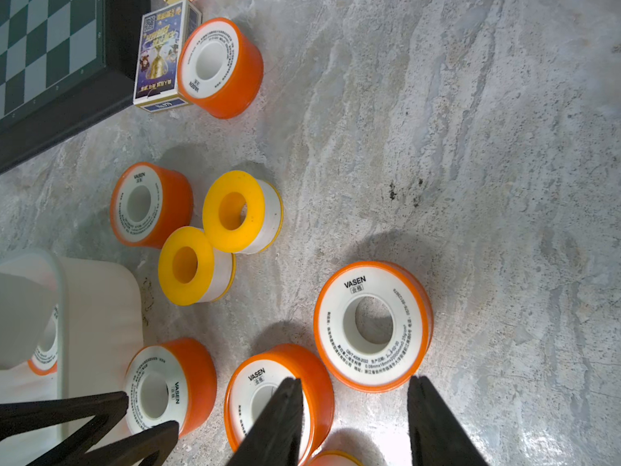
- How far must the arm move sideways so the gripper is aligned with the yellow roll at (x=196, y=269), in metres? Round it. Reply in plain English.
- For the fingers to line up with the yellow roll at (x=196, y=269), the hand should shift 0.13 metres left.
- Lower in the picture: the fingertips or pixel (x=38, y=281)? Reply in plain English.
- In the picture, the fingertips appear lower than pixel (x=38, y=281).
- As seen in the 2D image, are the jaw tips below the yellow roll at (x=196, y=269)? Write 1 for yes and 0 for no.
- 1.
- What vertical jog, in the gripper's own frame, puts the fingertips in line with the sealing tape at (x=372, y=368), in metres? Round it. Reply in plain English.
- In the tool frame, the vertical correction needed to align with the sealing tape at (x=372, y=368) is 0.04 metres down.
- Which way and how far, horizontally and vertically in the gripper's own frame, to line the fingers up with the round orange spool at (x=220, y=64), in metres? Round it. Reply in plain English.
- The in-plane displacement from the gripper axis to the round orange spool at (x=220, y=64) amounts to 0.11 metres left and 0.10 metres up.
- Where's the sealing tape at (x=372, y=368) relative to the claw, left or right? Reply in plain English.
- The sealing tape at (x=372, y=368) is positioned to the gripper's right.
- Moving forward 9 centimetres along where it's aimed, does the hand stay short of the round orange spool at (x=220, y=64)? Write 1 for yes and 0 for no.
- 1
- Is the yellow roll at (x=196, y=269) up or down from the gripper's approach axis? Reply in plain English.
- In the end effector's frame, the vertical direction toward the yellow roll at (x=196, y=269) is down.
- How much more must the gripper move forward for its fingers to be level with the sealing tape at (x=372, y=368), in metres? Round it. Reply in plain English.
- To be level with the sealing tape at (x=372, y=368), the gripper must still advance 0.05 metres.
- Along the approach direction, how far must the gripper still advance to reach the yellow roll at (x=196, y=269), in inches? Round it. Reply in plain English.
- Measured along the approach axis, the fingertips are short of the yellow roll at (x=196, y=269) by 5 inches.
